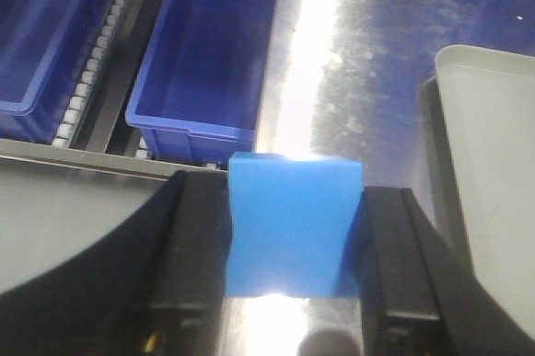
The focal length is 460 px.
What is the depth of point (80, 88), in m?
0.965
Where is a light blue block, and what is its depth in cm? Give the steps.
Location: (293, 206)
Opposite edges: (292, 295), (296, 160)
Size in pixels = √((296 − 292)² + (295 − 160)²) = 135 px
Physical size ≈ 3.5 cm
Distance = focal length × physical size ÷ size in pixels = 460 × 3.5 ÷ 135 = 11.9 cm
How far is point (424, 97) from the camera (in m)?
0.383
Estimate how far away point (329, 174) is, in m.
0.109
